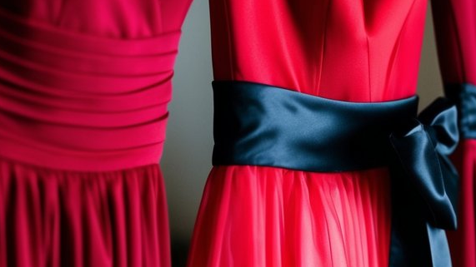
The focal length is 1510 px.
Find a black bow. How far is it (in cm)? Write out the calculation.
Location: (432, 160)
Edge pixels: (428, 106), (438, 227)
Size in the image = sqrt((438 - 428)^2 + (227 - 106)^2) = 121 px
Real size ≈ 13.7 cm
Depth = focal length * real size / size in the image = 1510 * 13.7 / 121 = 171.0 cm
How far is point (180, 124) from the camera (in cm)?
198.5
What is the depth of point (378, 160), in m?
1.712
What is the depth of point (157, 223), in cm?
149.6
